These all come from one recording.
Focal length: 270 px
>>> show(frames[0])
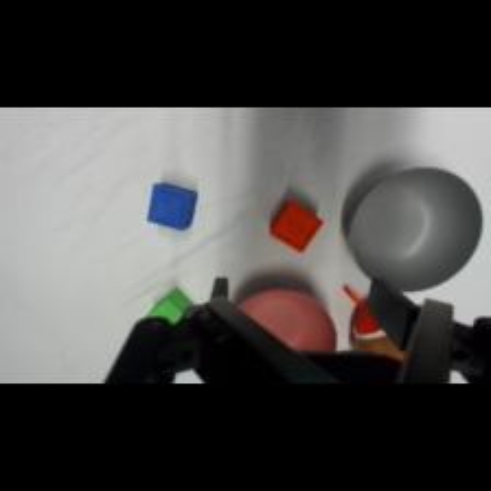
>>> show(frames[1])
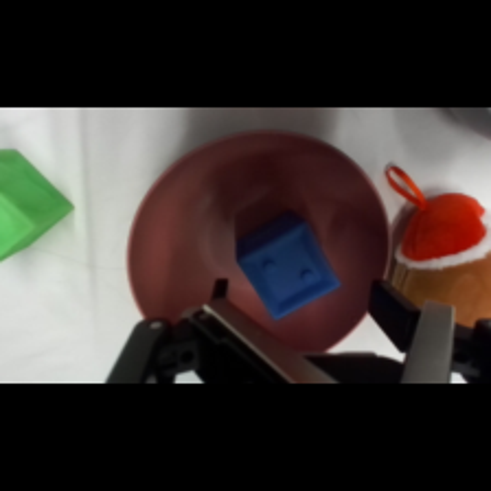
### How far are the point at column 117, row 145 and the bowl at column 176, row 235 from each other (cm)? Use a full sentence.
The real-world distance between the point at column 117, row 145 and the bowl at column 176, row 235 is approximately 7.8 cm.

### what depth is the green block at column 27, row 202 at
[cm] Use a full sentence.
The picture puts the green block at column 27, row 202 at a depth of 17.0 cm.

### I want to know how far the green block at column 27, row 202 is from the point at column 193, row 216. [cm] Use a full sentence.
A string stretched from the green block at column 27, row 202 to the point at column 193, row 216 would measure 10.8 cm.

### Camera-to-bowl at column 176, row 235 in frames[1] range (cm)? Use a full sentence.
Measured from the camera, the bowl at column 176, row 235 in frames[1] is 21.0 cm away.

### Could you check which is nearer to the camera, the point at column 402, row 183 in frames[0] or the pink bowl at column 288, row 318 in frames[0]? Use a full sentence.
From the camera's viewpoint, the closer of the point at column 402, row 183 in frames[0] and the pink bowl at column 288, row 318 in frames[0] is the point at column 402, row 183 in frames[0].

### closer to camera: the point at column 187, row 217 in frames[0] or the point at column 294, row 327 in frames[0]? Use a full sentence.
Between the point at column 187, row 217 in frames[0] and the point at column 294, row 327 in frames[0], the one more in the foreground is the point at column 187, row 217 in frames[0].

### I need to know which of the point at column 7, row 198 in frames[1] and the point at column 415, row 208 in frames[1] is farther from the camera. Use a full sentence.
Between the point at column 7, row 198 in frames[1] and the point at column 415, row 208 in frames[1], the object deeper in the scene is the point at column 415, row 208 in frames[1].

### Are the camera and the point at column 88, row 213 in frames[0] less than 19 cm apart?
No.

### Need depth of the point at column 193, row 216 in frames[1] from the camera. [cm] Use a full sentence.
Along the camera's viewing axis, the point at column 193, row 216 in frames[1] is 21.4 cm out.

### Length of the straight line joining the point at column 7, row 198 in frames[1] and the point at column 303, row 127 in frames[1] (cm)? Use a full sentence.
A straight line from the point at column 7, row 198 in frames[1] to the point at column 303, row 127 in frames[1] would be 20.3 cm long.

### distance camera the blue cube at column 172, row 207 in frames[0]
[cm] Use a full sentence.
The camera is separated from the blue cube at column 172, row 207 in frames[0] by 38.6 cm.

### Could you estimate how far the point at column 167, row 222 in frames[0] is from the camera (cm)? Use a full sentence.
Seen from the camera, the point at column 167, row 222 in frames[0] lies at a depth of 39.1 cm.

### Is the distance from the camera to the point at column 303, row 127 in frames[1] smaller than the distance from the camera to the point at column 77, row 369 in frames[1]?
Yes.

